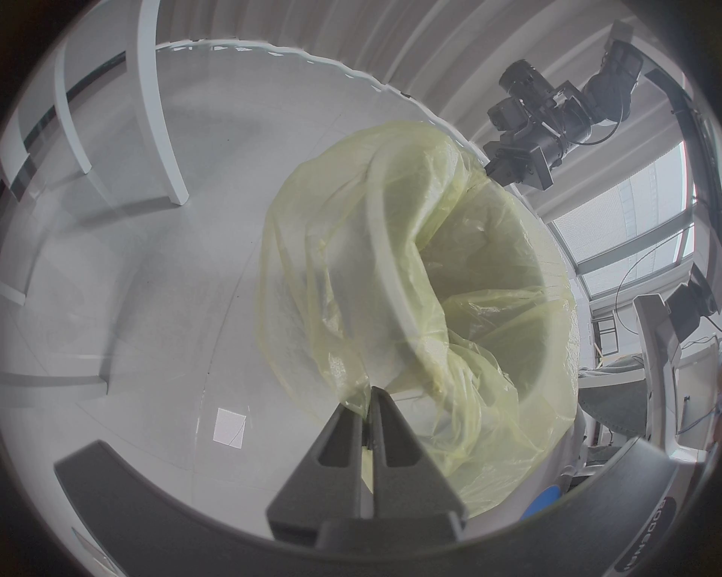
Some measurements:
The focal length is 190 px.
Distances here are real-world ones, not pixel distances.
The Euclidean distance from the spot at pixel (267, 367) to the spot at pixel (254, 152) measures four hundred twenty-nine millimetres.
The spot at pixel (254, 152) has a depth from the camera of three hundred thirty-five millimetres.
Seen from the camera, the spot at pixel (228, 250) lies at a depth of two hundred seventy-one millimetres.
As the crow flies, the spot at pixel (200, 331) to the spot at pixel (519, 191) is one thousand seven hundred forty-three millimetres.
